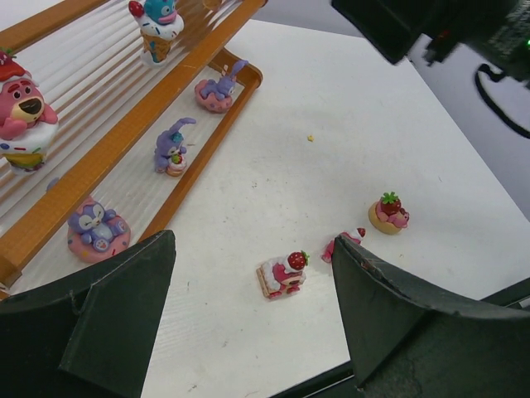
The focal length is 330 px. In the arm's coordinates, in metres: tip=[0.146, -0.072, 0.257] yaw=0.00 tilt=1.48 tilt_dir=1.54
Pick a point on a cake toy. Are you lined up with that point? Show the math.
Cake toy: at (389, 217)
Spot straight below the gripper: (174, 339)
Offset right in the picture ~ 0.301 m
Offset up in the picture ~ 0.203 m
Picture right, in the arm's axes = (cos(yaw), sin(yaw)) = (cos(0.00), sin(0.00)) = (1.000, 0.000)
Picture up, in the arm's axes = (-sin(yaw), cos(yaw)) = (0.000, 1.000)
Move = offset right * picture right + offset up * picture up = 0.301 * (1.000, 0.000) + 0.203 * (0.000, 1.000) = (0.301, 0.203) m
New position = tip + move = (0.146, -0.072) + (0.301, 0.203) = (0.447, 0.131) m
Distance to move = sqrt(0.301**2 + 0.203**2) = 0.363 m
Lined up (within 0.02 m)? 0.363 >= 0.02, so no
